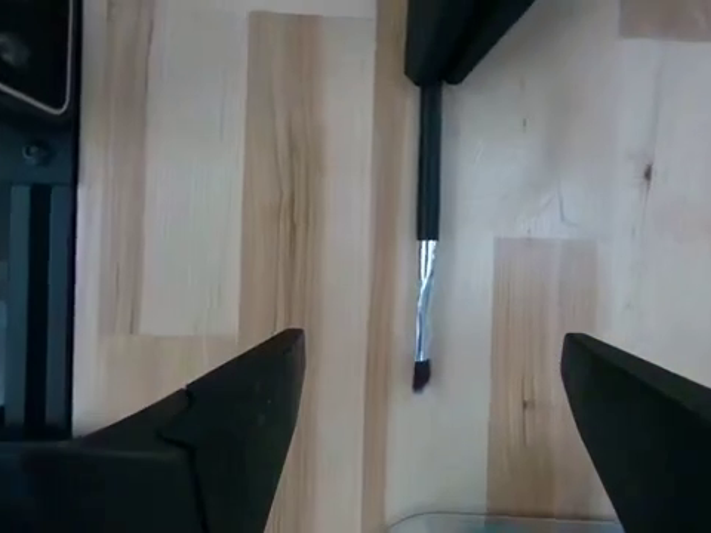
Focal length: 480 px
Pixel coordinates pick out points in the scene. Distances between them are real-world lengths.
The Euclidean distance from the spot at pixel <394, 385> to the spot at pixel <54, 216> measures 12.7 cm.
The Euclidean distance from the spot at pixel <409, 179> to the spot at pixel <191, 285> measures 8.2 cm.
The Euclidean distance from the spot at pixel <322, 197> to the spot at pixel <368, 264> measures 2.8 cm.
